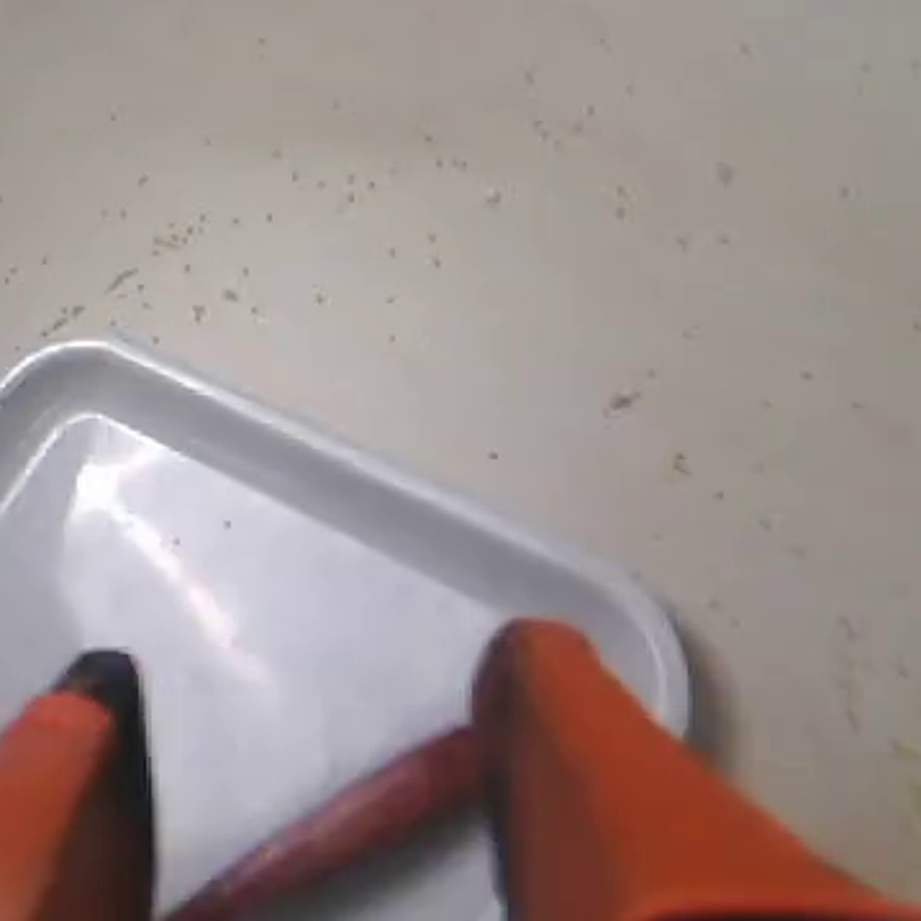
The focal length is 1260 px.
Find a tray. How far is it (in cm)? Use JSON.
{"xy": [237, 581], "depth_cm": 30.0}
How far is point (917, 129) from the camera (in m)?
0.28
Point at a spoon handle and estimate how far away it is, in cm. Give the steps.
Position in the image: (342, 842)
Edge pixels: (303, 817), (334, 876)
Apparent size = √((334 - 303)² + (876 - 817)²) = 67 px
Physical size ≈ 1.2 cm
Distance from the camera = focal length × physical size / apparent size = 1260 × 1.2 / 67 = 22.6 cm
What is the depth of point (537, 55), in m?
0.33
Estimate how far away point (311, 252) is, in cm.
33.5
